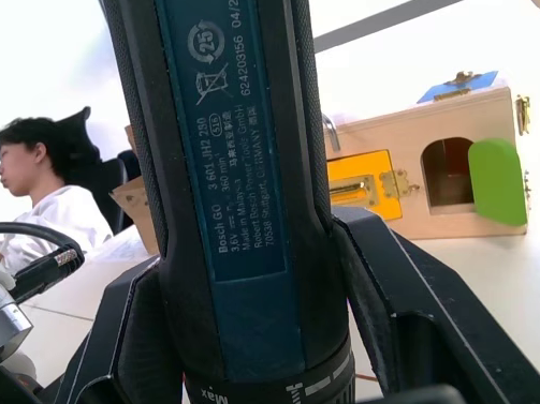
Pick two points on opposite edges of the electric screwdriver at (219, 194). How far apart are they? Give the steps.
True span ≈ 3.3 cm
Edges: (150, 207), (325, 175)
Apparent span = √((325 − 150)² + (207 − 175)²) = 178 px
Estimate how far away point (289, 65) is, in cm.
6.6
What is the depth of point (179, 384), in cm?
8.7
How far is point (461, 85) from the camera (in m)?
0.411
